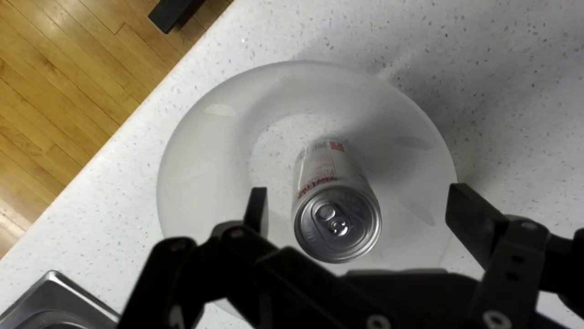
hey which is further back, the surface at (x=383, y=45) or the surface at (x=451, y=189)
The surface at (x=383, y=45)

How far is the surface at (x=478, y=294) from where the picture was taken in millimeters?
Roughly 78 millimeters

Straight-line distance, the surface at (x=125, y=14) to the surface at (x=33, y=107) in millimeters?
Roughly 491 millimeters

